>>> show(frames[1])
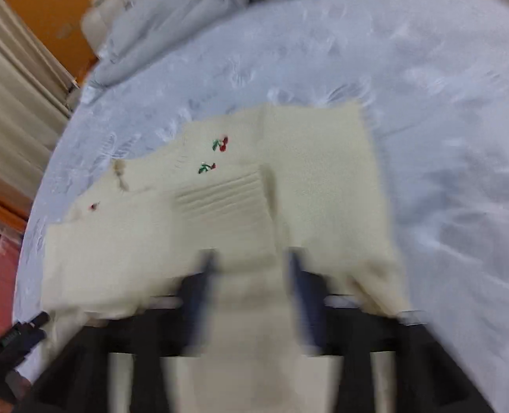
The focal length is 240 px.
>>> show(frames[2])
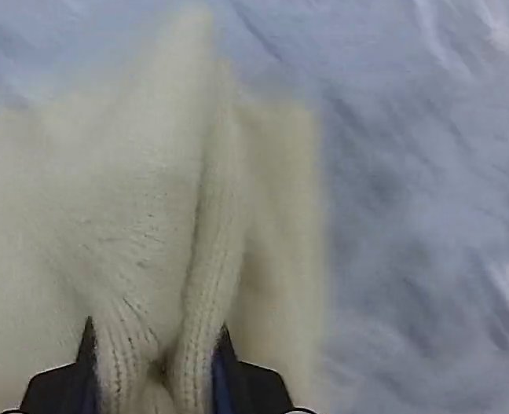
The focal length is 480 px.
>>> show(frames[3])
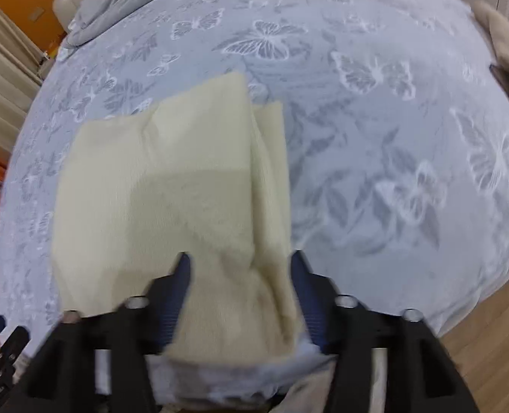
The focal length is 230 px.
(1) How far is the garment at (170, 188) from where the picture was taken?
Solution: 0.175 metres
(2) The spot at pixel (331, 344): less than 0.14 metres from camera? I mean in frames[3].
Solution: yes
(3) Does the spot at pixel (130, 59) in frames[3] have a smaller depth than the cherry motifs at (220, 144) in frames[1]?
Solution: no
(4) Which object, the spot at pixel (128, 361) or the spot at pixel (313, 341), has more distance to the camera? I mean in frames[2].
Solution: the spot at pixel (313, 341)
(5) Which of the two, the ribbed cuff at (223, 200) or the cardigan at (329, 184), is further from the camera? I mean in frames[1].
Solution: the ribbed cuff
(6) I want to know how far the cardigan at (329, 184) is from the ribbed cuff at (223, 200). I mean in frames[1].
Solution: 0.102 metres
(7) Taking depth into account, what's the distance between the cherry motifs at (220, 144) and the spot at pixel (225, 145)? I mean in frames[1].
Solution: 0.008 metres
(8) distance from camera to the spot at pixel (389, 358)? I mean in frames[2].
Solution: 0.195 metres
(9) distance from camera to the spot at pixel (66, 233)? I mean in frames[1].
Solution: 0.349 metres
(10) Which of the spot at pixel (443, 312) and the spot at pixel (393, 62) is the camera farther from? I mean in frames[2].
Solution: the spot at pixel (393, 62)
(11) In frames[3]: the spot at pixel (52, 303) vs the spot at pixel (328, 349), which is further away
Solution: the spot at pixel (52, 303)
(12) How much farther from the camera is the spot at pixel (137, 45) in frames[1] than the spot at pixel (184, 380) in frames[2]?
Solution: 0.503 metres
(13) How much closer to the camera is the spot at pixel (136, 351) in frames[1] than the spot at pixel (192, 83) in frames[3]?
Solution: 0.242 metres
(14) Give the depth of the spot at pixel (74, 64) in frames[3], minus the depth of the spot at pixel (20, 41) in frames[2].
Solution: 0.235 metres
